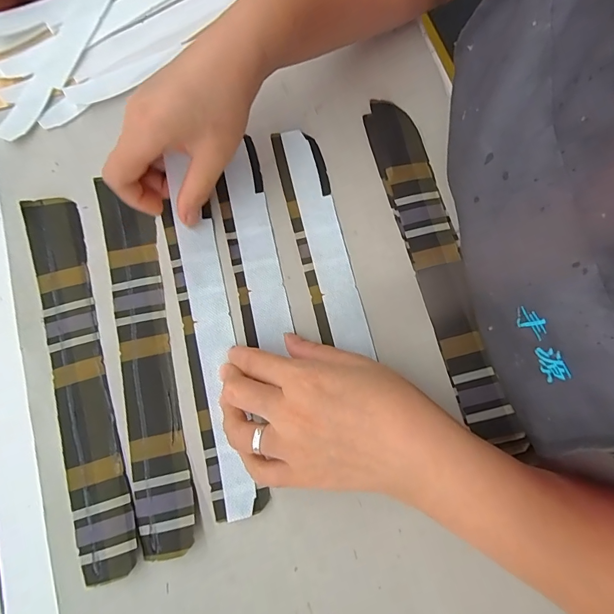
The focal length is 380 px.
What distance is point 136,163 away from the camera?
23.1 cm

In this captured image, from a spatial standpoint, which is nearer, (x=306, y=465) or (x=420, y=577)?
(x=306, y=465)

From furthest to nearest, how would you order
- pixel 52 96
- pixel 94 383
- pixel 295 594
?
pixel 52 96, pixel 94 383, pixel 295 594

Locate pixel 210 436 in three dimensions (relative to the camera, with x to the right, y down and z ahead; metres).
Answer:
(-0.065, 0.087, 0.254)

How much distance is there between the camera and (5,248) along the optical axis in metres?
0.280

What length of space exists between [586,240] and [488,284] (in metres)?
0.066

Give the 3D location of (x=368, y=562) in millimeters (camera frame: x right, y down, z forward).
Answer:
(38, 159, 236)

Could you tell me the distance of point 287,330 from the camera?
271mm

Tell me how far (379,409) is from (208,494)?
0.132 meters

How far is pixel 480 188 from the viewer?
21.1 centimetres

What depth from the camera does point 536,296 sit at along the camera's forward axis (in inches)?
7.18

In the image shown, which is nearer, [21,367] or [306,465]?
[306,465]

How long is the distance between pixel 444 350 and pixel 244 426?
146 millimetres

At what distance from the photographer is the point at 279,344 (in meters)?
0.267

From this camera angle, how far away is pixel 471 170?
0.725 ft

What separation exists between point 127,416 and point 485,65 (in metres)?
0.305

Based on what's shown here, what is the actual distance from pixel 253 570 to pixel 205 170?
10.04 inches

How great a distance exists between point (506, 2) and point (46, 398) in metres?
0.355

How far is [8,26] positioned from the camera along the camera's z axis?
1.015ft

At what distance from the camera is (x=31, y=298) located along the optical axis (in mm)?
270

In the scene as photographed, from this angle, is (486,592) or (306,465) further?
(486,592)

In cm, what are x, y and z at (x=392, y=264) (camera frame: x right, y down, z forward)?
(6.4, -3.1, 28.2)

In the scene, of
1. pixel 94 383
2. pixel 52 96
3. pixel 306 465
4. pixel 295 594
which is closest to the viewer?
pixel 306 465
